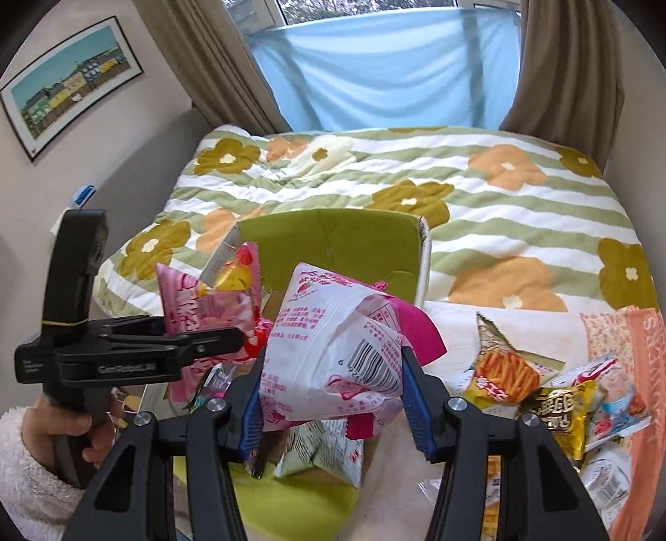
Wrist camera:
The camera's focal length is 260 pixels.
<question>Point x=133, y=325: less than 20cm from camera?</question>
<answer>yes</answer>
<question>Estimate how far from the lens point x=226, y=122 is. (in cm)</question>
<answer>approx. 114.4cm</answer>
<question>is point x=182, y=155 more distant from the lens than point x=454, y=279</question>
<answer>yes</answer>
<question>please estimate depth for point x=366, y=104
(in cm)</question>
<answer>approx. 109.2cm</answer>
<question>Depth to point x=395, y=79, please. (in cm)</question>
<answer>approx. 94.9cm</answer>
